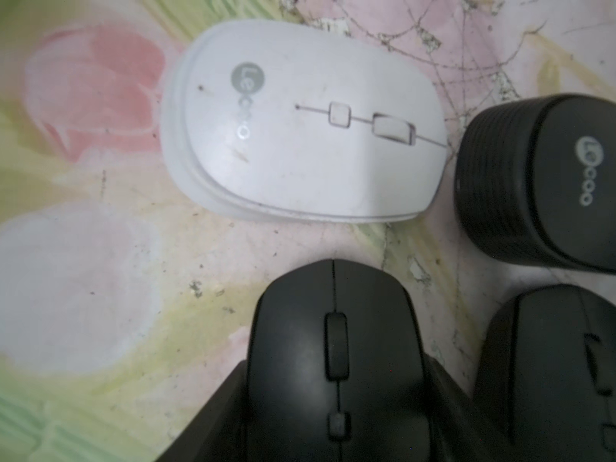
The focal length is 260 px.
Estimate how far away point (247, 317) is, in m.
0.099
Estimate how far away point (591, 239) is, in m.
0.083
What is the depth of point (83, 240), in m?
0.095
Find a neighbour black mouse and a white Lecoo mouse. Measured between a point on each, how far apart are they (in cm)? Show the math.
Neighbour black mouse: at (336, 390), depth ≈ 7.3 cm
White Lecoo mouse: at (303, 129), depth ≈ 7.5 cm
Difference across the image ≈ 7.0 cm
Depth difference = 7.5 - 7.3 = 0.2 cm
Straight-line distance = √(difference across the image² + depth difference²) = √(7.0² + 0.2²) = 7.0 cm
